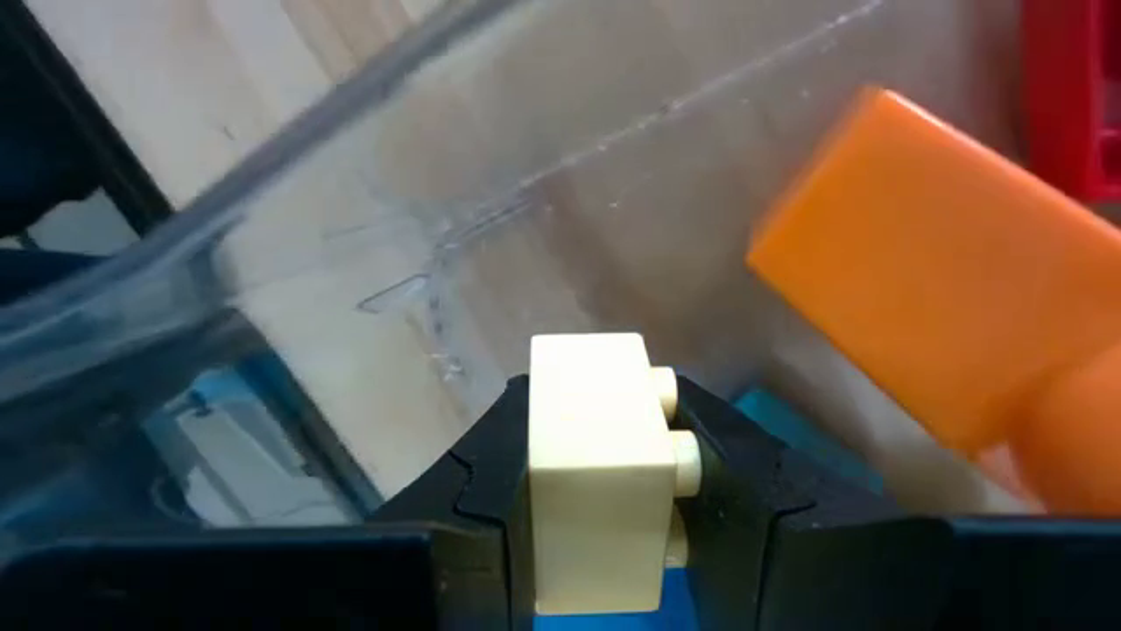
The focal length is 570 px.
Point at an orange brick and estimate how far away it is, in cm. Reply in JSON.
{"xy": [927, 316], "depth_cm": 7.3}
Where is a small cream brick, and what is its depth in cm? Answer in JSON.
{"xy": [596, 446], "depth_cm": 7.9}
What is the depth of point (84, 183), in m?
0.17
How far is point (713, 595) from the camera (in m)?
0.08
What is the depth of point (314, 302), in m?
0.16
